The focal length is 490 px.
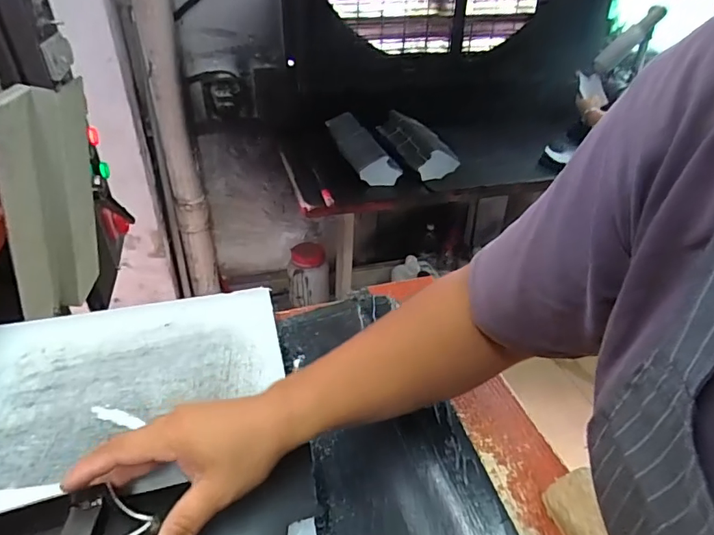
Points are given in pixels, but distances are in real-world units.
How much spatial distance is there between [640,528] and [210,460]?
0.255 m

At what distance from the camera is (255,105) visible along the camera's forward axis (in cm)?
174.8

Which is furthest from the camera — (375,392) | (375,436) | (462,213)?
(462,213)

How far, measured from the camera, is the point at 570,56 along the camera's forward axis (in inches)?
73.13

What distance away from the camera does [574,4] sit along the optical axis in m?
1.699

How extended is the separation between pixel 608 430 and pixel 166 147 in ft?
5.520

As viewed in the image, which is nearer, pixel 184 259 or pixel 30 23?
pixel 30 23

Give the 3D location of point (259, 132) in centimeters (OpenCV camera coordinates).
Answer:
(-36.5, -50.8, 182.4)

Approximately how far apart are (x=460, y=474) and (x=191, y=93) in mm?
1588

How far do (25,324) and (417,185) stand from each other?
1.141m

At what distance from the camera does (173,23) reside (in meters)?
1.487

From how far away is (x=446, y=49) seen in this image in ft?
5.992

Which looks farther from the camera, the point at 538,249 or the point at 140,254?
the point at 140,254

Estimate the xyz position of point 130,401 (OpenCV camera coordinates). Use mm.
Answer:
(-204, 121, 438)

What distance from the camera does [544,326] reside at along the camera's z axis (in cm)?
34.2

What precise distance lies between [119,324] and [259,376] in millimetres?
175

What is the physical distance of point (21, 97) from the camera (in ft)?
1.573

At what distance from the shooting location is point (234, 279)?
85.13 inches

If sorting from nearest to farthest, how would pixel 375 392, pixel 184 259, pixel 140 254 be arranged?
pixel 375 392 < pixel 140 254 < pixel 184 259

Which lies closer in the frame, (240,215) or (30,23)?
(30,23)

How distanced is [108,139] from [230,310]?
1224 mm

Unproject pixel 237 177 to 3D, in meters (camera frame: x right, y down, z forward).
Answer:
(-0.464, -0.349, 1.890)

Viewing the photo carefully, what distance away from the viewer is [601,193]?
0.872 ft
